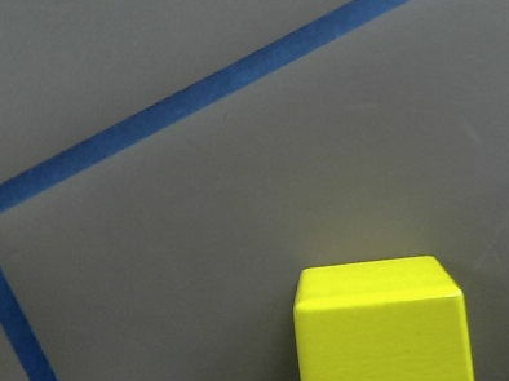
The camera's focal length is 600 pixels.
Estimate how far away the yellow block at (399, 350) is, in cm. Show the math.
Actual size ~ 4.9 cm
Edge pixels: (299, 361), (468, 343)
Apparent size = sqrt((468 - 299)**2 + (361 - 343)**2) = 170 px
Depth = focal length * actual size / apparent size = 600 * 4.9 / 170 = 17.3 cm
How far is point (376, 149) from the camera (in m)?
0.223
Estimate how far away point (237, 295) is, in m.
0.224
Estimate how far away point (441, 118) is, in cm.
22.2
